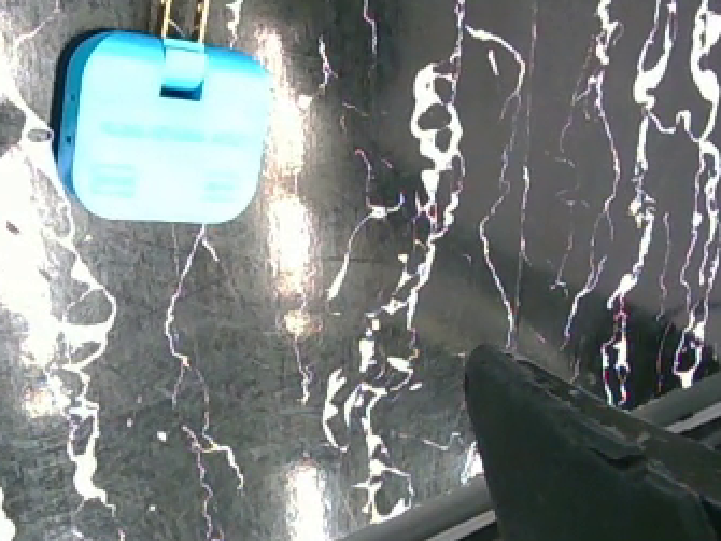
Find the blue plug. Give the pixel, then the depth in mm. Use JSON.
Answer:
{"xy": [164, 128], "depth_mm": 253}

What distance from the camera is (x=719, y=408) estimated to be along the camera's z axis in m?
0.54

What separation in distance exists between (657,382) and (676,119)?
0.483 feet

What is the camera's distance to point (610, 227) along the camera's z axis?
425 mm

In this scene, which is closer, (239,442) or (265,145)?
(265,145)

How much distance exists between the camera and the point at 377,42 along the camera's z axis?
0.31 m

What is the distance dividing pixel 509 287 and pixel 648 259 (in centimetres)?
9.8

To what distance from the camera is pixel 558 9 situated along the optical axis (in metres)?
0.36

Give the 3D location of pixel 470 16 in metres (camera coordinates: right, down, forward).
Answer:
(0.042, -0.100, 0.336)

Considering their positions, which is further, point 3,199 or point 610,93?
point 610,93

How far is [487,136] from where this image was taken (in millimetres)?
360

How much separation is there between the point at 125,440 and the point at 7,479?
0.04 m

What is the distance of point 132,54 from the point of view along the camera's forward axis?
0.24m

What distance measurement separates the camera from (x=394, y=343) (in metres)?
0.36

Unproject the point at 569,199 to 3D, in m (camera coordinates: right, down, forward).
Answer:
(0.094, -0.033, 0.402)

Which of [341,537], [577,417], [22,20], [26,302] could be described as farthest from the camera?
[341,537]

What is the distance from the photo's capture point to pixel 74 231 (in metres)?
0.26

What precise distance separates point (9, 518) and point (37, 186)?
0.386 ft
